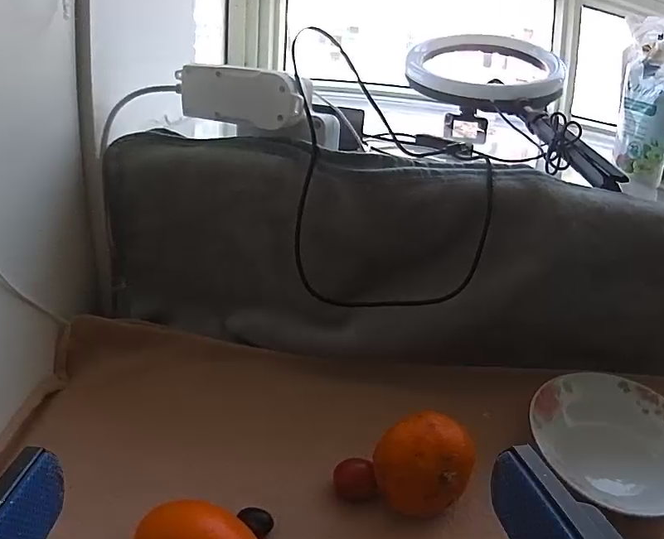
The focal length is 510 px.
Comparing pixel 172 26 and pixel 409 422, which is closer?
pixel 409 422

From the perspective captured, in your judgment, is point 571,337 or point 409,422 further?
point 571,337

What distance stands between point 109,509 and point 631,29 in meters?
0.787

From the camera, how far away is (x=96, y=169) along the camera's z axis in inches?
16.80

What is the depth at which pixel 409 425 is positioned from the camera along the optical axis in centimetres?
31.7

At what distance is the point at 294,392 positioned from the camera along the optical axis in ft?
1.412

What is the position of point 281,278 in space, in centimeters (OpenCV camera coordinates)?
(-4.4, 0.8, 44.5)

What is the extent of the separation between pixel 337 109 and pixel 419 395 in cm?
26.6

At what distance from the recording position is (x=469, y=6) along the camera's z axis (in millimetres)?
1042

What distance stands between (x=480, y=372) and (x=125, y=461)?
1.051ft

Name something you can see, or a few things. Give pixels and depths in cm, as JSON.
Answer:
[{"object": "mat", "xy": [163, 415], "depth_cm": 38.6}]

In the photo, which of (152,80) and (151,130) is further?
(152,80)

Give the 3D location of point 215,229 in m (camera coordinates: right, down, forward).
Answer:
(-0.102, -0.035, 0.438)

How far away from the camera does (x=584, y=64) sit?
105.4 cm

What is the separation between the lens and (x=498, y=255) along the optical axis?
0.418 meters

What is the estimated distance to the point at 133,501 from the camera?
0.302 metres

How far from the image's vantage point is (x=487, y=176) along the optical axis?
0.414 meters

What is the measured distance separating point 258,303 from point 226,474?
170 millimetres
